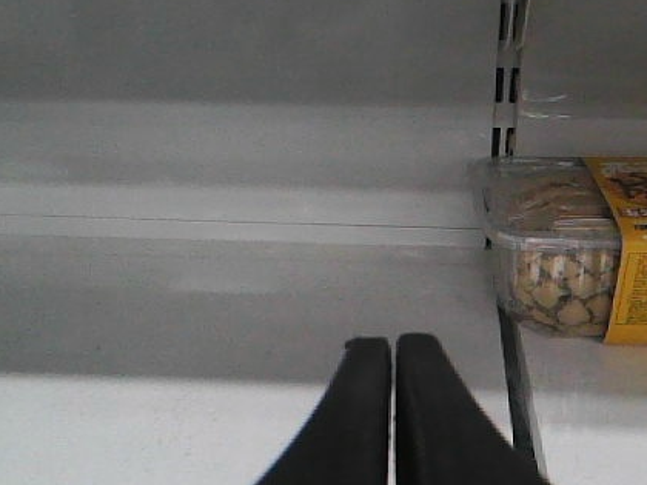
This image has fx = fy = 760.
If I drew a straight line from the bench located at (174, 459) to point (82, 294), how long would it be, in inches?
Roughly 8.7 inches
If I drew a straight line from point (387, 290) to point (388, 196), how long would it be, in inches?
Roughly 3.6 inches
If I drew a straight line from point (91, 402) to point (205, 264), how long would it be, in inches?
Roughly 7.2 inches
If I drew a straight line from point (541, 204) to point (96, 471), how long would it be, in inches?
Roughly 12.5 inches
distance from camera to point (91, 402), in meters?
Roughly 0.480 meters
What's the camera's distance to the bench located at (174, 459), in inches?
Roughly 16.8 inches
